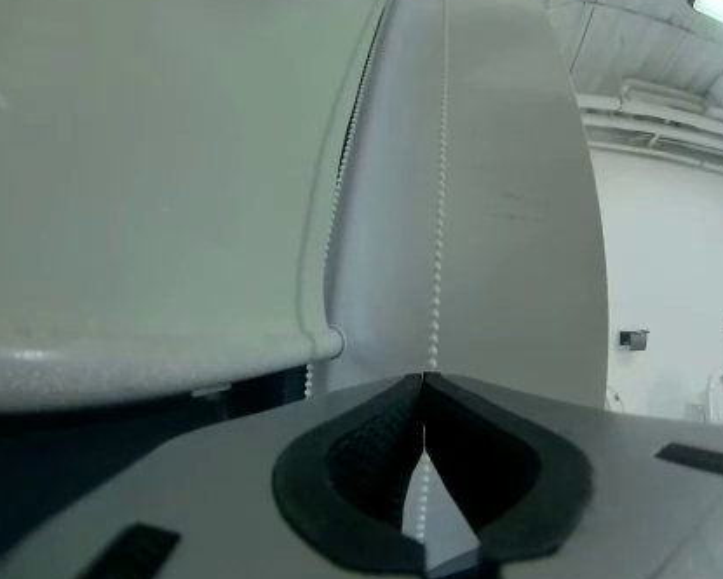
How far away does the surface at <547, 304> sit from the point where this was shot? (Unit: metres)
Close to 0.156 m.
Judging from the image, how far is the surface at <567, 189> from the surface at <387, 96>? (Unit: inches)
Just about 7.6 in.
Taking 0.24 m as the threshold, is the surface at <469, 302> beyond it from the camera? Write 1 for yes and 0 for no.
0
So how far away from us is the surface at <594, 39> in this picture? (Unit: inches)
It's roughly 29.5 in from the lens.
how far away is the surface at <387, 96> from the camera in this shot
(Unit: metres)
Estimated at 0.221 m.
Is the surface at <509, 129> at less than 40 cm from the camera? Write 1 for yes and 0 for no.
1
